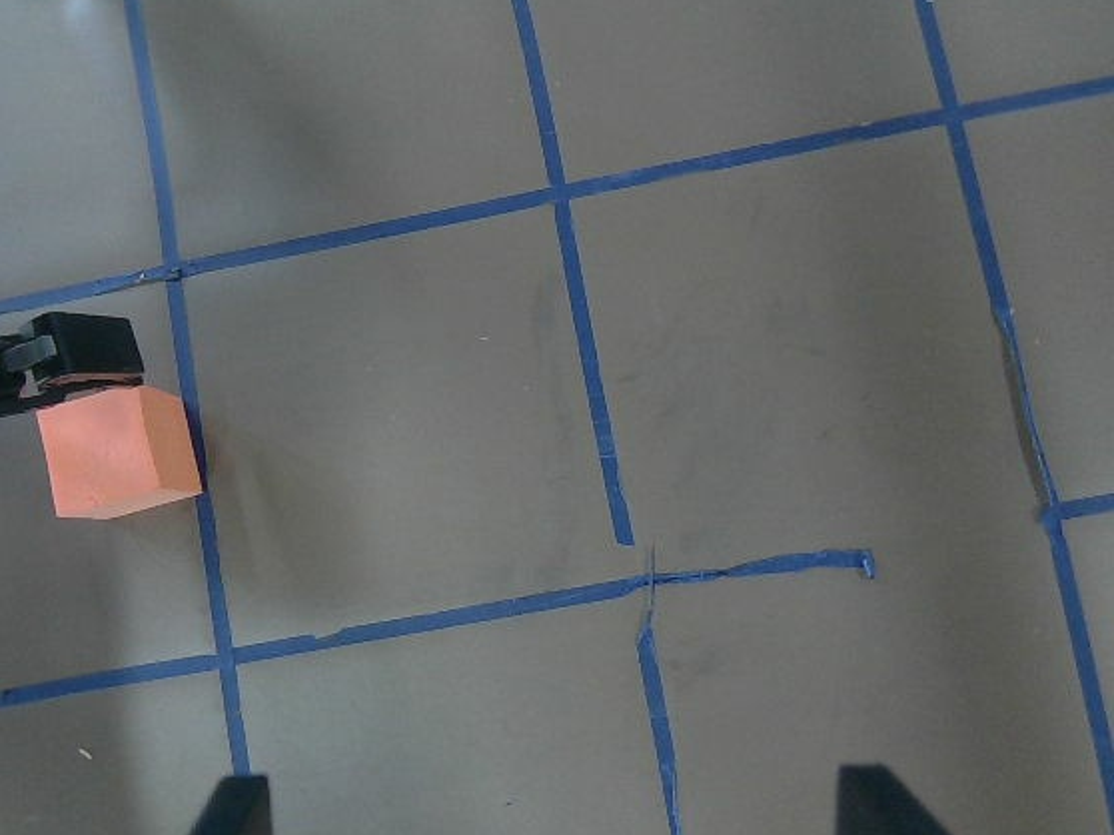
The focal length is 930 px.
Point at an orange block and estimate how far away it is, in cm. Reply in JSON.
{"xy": [118, 444], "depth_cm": 49.3}
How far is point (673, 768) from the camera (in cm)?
51.6
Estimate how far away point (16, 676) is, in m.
0.549
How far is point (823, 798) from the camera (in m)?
0.508
